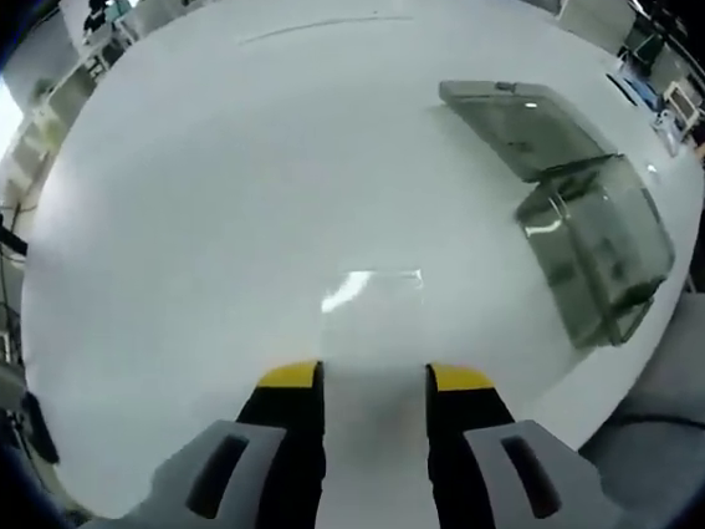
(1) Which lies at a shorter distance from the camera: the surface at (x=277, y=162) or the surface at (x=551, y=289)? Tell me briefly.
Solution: The surface at (x=551, y=289), I think.
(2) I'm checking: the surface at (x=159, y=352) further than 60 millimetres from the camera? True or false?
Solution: True
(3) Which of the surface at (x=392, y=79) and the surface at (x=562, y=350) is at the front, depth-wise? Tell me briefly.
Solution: The surface at (x=562, y=350) is closer to the camera.
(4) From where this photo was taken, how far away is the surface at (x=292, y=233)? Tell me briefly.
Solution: It's roughly 157 millimetres from the lens.
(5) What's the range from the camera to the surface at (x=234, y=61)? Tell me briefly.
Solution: It's about 236 millimetres away.
